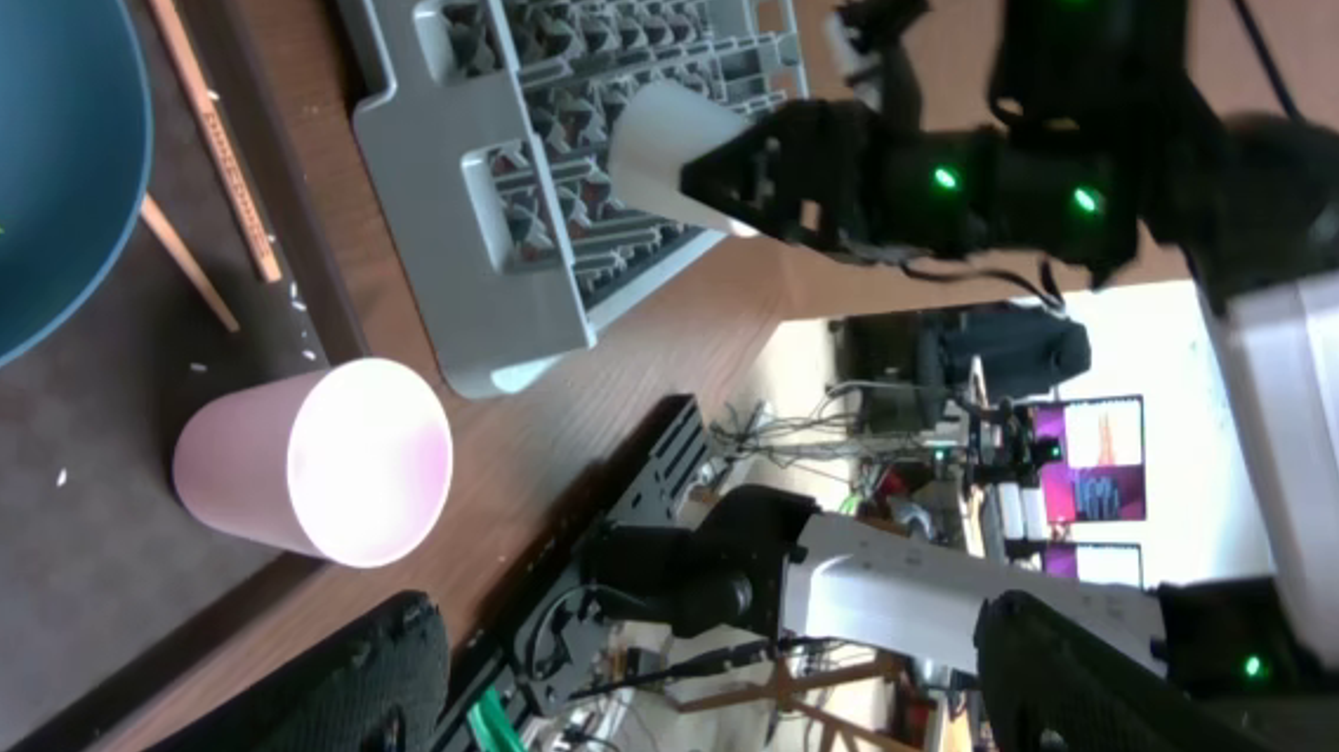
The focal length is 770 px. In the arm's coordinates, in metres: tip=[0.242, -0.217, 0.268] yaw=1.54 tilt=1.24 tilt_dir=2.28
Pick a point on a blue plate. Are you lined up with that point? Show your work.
Blue plate: pixel (50, 111)
Where the gripper would land if it went straight down: left of the picture
Offset right in the picture ~ 0.021 m
Offset up in the picture ~ 0.146 m
Picture right, in the arm's axes = (cos(yaw), sin(yaw)) = (cos(1.54), sin(1.54)) = (0.031, 1.000)
Picture up, in the arm's axes = (-sin(yaw), cos(yaw)) = (-1.000, 0.031)
Move = offset right * picture right + offset up * picture up = 0.021 * (0.031, 1.000) + 0.146 * (-1.000, 0.031) = (-0.145, 0.026) m
New position = tip + move = (0.242, -0.217) + (-0.145, 0.026) = (0.097, -0.191) m
Length of the move = sqrt((-0.145)**2 + 0.026**2) = 0.147 m
Lined up (within 0.02 m)? 0.147 >= 0.02, so no
